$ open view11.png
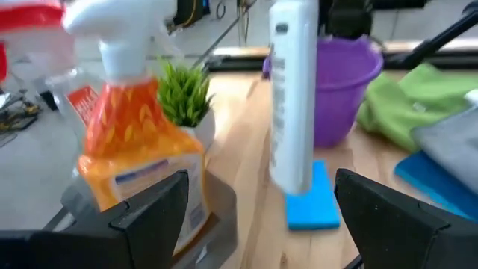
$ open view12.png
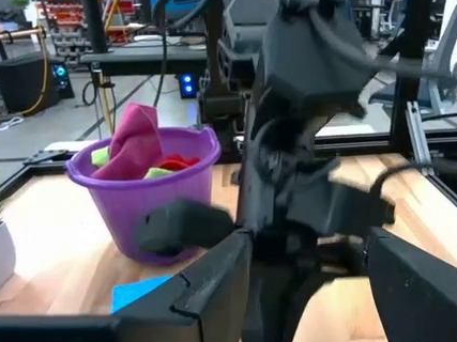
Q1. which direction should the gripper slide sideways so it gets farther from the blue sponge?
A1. right

